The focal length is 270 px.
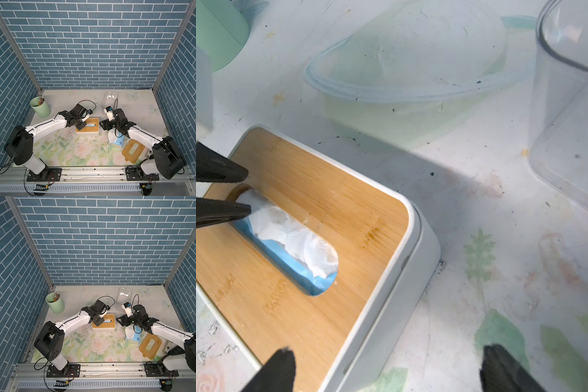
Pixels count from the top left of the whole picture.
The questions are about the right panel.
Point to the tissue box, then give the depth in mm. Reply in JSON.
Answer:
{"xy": [388, 319], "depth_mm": 165}

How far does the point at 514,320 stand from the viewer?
182 millimetres

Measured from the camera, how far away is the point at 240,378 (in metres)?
0.230

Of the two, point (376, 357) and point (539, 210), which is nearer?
point (376, 357)

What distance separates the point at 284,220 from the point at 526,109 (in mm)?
207

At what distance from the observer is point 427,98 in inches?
10.70

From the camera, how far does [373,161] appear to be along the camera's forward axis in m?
0.266

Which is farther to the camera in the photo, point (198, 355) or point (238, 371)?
point (198, 355)

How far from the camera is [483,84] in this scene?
0.839 ft

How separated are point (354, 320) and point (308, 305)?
0.098ft

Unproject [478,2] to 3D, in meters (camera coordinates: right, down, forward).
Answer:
(0.090, -0.189, 0.295)

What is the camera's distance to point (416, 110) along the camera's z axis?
0.271 metres

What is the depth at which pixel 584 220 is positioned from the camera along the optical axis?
0.190 m

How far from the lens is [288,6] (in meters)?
0.434

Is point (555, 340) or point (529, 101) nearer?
point (555, 340)

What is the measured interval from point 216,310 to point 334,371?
0.303 ft

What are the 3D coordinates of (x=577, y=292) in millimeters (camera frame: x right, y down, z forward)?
(116, 56, 176)

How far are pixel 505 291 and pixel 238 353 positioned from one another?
0.761ft
